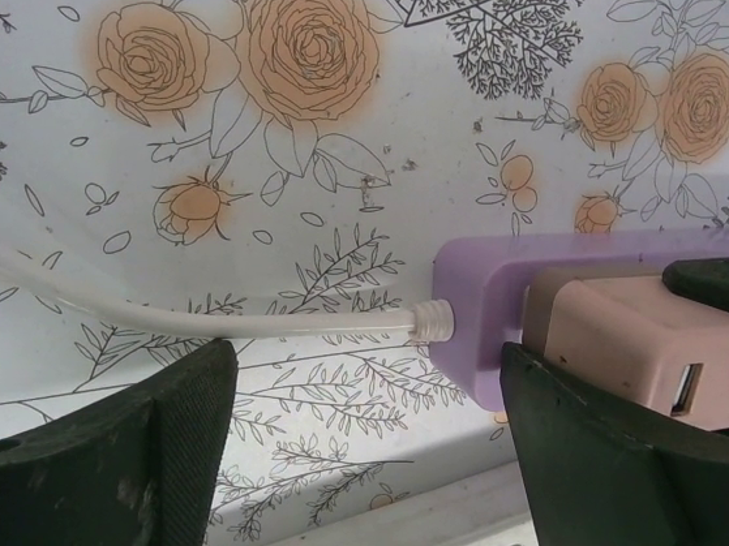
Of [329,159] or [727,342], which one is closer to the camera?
[727,342]

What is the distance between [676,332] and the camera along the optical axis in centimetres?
10.2

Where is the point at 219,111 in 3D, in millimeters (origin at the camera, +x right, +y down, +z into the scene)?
(-40, -44, 140)

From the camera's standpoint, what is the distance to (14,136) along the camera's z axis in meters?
0.13

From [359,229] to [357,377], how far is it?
0.05 meters

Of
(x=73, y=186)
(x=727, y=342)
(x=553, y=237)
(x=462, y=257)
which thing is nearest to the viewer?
(x=727, y=342)

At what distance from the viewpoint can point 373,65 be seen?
15.0 centimetres

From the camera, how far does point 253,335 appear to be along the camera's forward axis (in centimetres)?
15.8

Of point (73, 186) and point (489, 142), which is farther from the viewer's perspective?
point (489, 142)

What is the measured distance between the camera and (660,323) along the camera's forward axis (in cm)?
10.5

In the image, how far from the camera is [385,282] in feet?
0.55

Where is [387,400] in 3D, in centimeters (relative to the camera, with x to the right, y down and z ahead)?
(0.8, 4.5, 18.0)

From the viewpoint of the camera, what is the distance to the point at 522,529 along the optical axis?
0.17m

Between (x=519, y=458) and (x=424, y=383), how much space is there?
2.33 inches

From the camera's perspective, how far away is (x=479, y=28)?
0.514 ft

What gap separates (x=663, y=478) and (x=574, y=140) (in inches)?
5.39

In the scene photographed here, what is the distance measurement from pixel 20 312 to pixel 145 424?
0.07 metres

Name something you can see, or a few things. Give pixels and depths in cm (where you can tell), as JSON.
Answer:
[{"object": "strip", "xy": [471, 312], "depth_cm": 14.9}, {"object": "white cord", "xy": [210, 322]}, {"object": "plug", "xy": [640, 351], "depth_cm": 10.3}]
